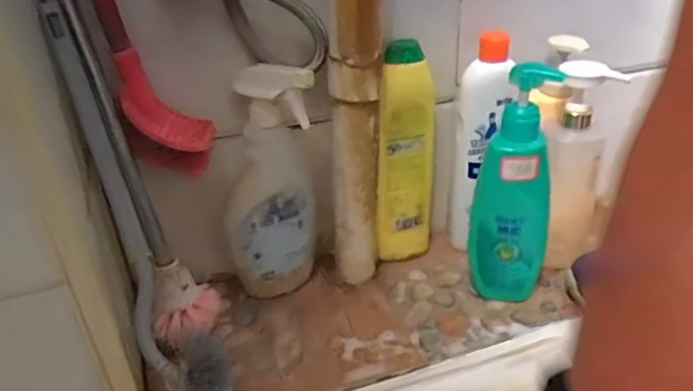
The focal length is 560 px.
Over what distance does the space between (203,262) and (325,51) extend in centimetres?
27.1

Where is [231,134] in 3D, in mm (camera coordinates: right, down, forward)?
(-119, -63, 583)

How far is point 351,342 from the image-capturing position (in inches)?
22.20

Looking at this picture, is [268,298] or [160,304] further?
[268,298]

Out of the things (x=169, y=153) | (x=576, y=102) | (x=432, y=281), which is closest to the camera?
(x=169, y=153)

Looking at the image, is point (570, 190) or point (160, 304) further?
point (570, 190)

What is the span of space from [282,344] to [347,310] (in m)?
0.078

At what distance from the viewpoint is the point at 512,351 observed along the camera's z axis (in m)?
0.553

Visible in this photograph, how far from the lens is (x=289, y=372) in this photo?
1.745 feet

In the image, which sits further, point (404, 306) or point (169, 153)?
point (404, 306)

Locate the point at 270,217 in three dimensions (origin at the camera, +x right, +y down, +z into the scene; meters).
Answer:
(-0.078, 0.023, 0.580)

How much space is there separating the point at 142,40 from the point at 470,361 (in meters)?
0.435

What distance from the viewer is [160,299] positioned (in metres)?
0.531

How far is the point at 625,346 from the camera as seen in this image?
199 millimetres

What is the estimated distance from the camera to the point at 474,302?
0.609 m

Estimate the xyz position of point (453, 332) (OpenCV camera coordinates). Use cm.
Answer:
(10.9, 14.0, 57.5)

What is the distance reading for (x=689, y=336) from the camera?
194 mm

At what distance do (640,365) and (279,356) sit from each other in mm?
413

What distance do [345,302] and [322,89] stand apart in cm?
22.7

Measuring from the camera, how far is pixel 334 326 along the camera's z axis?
1.903 feet

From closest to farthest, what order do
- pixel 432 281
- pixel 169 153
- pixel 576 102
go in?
pixel 169 153
pixel 576 102
pixel 432 281

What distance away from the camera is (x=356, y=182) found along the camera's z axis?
0.583 m

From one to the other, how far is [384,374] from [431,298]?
0.373ft
